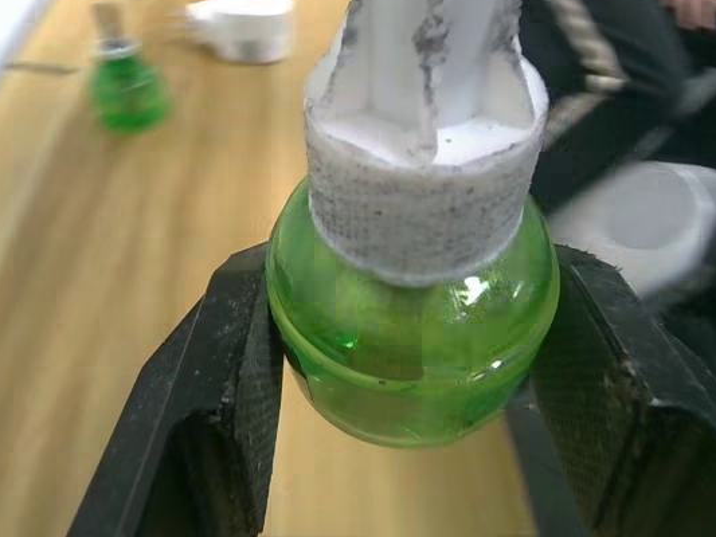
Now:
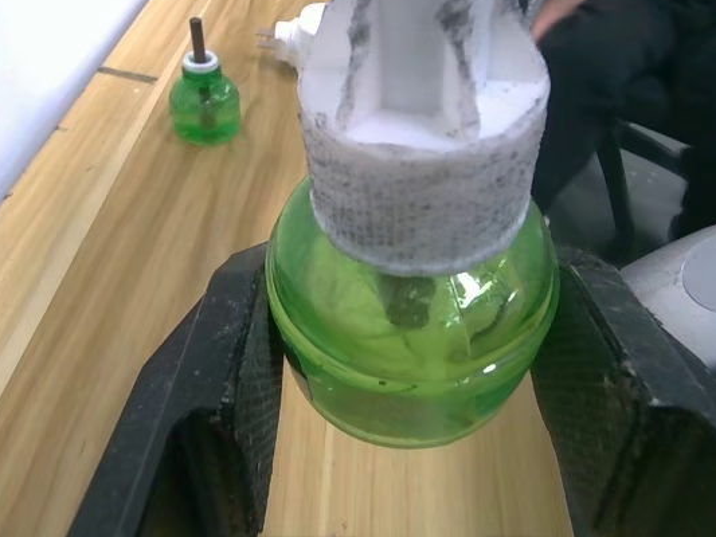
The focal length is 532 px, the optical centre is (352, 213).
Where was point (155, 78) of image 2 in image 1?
[72, 69]
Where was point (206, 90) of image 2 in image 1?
[126, 77]
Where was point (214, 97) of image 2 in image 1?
[135, 84]
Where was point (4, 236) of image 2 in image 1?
out of view
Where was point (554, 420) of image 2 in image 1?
on the gripper
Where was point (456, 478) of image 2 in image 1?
hidden
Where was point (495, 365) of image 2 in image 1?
on the gripper
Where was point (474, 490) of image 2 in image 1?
hidden
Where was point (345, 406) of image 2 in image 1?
on the gripper
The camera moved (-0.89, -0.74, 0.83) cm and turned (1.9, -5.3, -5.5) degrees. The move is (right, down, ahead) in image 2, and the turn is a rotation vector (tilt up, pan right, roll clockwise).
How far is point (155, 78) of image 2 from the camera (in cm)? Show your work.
In image 1: (72, 69)
Lens distortion: small
Corrected for the turn = (72, 69) rotated by (-1.9, 5.3, 5.5) degrees = (147, 71)
Shift in x = 147 - 155 = -8 px, too small to triangulate
Estimated depth ≈ 37.3 cm
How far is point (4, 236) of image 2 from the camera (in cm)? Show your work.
In image 1: out of view, so can't triangulate
Estimated depth ≈ 27.7 cm
